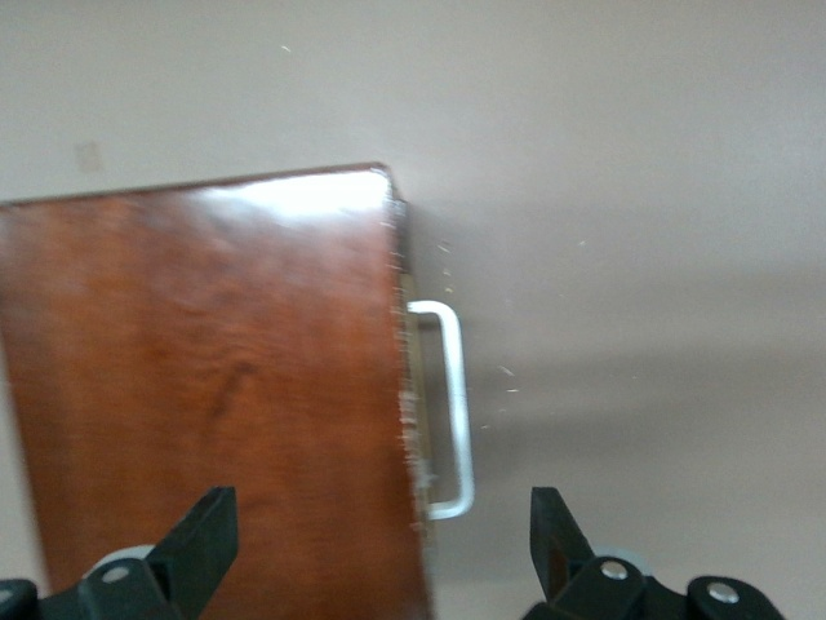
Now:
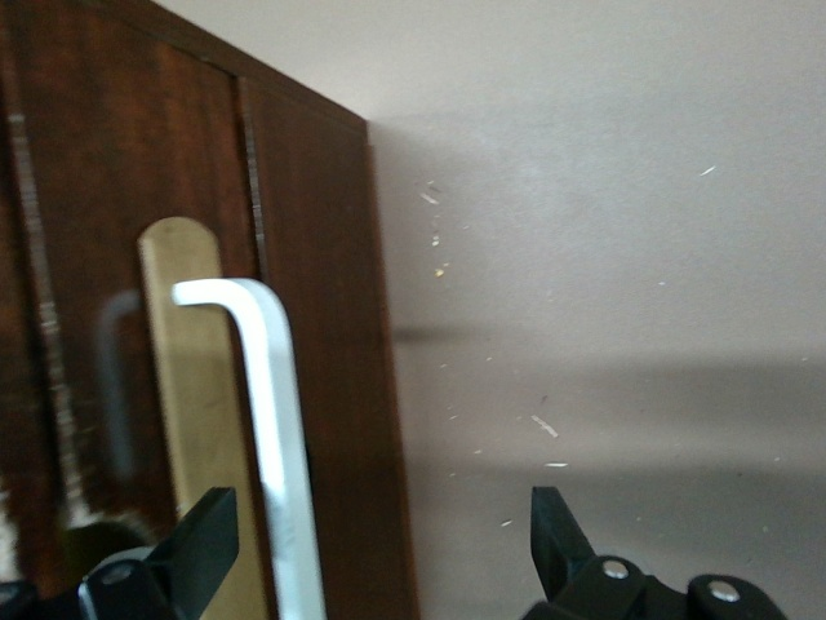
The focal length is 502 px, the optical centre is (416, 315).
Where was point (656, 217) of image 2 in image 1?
[559, 264]
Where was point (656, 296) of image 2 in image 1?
[559, 302]
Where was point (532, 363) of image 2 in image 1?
[499, 338]
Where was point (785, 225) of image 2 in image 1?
[612, 270]
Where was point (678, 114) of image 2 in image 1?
[569, 216]
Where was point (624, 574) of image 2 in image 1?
on the gripper
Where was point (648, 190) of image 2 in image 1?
[556, 251]
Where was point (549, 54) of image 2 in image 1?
[510, 179]
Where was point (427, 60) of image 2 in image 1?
[444, 172]
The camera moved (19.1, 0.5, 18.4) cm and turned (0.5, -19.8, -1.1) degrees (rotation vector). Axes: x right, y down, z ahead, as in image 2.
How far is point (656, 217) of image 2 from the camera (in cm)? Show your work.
Same point in image 1: (559, 264)
Lens distortion: small
Corrected for the turn = (559, 264) rotated by (-0.5, 19.8, 1.1) degrees = (778, 265)
Disparity in x = 778 - 656 = 122 px
Pixels from centre = 778 - 416 = 362 px
Depth = (focal length * move right - pixels from centre * move ahead) / disparity = (502 * 19.1 - 362 * 18.4) / 122 = (9588.2 - 6660.8) / 122 = 2927.4 / 122 = 24.0 cm
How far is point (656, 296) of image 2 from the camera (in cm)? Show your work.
Same point in image 1: (559, 302)
Lens distortion: small
Corrected for the turn = (559, 302) rotated by (-0.5, 19.8, 1.1) degrees = (777, 310)
Disparity in x = 777 - 656 = 121 px
Pixels from centre = 777 - 416 = 361 px
Depth = (focal length * move right - pixels from centre * move ahead) / disparity = (502 * 19.1 - 361 * 18.4) / 121 = (9588.2 - 6642.4) / 121 = 2945.8 / 121 = 24.3 cm
